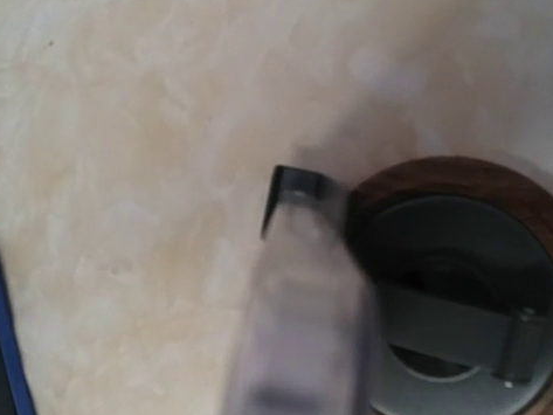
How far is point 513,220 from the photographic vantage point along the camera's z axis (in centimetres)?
16.1

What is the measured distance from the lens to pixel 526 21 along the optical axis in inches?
6.55

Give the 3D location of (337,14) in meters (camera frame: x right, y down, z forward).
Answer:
(0.020, -0.064, 0.192)

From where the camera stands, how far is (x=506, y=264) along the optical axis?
162mm

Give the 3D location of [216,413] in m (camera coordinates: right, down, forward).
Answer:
(-0.022, 0.076, 0.213)

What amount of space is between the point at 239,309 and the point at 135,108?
87 mm

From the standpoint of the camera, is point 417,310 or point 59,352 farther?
point 59,352

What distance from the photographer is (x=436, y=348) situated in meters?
0.16

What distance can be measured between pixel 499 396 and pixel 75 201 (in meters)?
0.18

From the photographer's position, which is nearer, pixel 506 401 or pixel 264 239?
pixel 506 401

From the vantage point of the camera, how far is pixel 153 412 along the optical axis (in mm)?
224

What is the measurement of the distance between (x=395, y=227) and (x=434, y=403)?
5.4 centimetres

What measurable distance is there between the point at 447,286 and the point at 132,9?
15.8 cm

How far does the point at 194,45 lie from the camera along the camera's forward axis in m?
0.21

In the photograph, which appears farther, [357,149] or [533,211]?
[357,149]

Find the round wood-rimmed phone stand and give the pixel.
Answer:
[471,315]

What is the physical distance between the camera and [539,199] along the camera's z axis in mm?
162

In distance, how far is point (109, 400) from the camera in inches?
9.20
